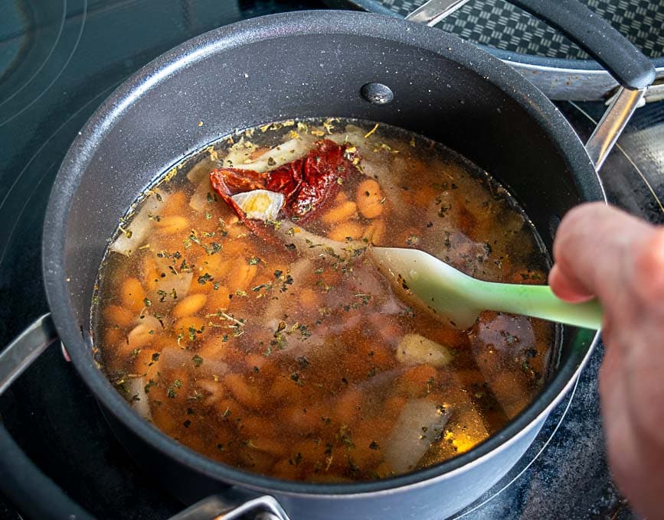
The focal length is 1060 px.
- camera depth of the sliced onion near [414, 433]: 41 centimeters
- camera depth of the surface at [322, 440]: 41 centimeters
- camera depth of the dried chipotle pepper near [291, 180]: 47 centimeters
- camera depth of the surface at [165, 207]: 47 centimeters
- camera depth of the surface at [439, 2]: 47 centimeters
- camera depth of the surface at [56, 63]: 52 centimeters
